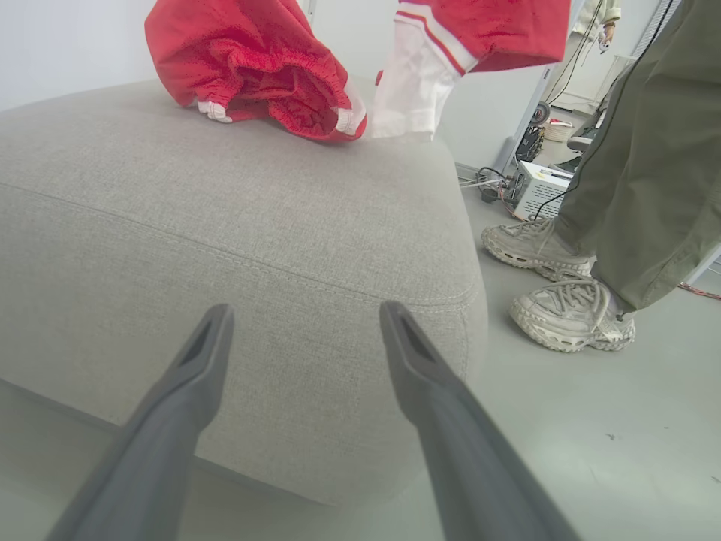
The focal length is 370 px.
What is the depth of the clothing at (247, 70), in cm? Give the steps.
Real size ≈ 18.6 cm
Edges: (156, 70), (345, 70)
Size in the image = 345 − 156 = 189 px
Depth = focal length × real size / size in the image = 370 × 18.6 / 189 = 36.4 cm
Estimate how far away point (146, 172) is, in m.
0.294
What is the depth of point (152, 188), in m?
0.284
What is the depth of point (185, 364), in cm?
8.6
